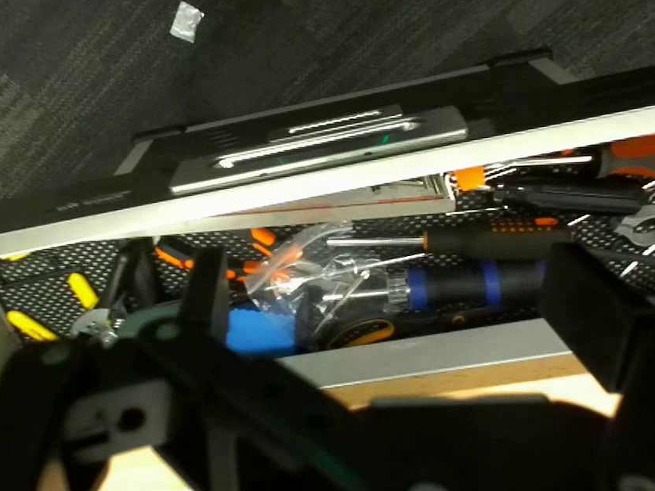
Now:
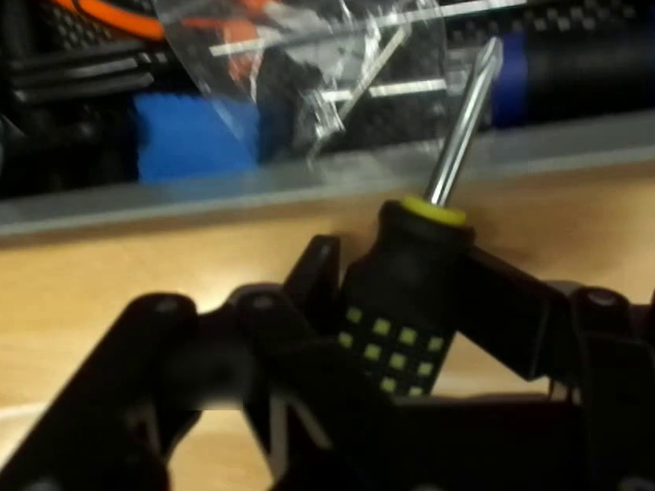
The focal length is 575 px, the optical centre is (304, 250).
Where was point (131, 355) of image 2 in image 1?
on the gripper
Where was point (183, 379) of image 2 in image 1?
on the gripper
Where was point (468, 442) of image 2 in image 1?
on the gripper
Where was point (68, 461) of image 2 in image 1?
on the gripper
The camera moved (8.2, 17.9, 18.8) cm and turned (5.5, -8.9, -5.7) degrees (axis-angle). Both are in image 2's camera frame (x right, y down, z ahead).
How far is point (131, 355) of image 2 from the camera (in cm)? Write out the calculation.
In image 1: it moves with the camera, so can't triangulate
Depth by eye ~ 10.2 cm
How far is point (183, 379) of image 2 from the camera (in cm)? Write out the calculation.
In image 1: it moves with the camera, so can't triangulate
Depth by eye ~ 10.9 cm
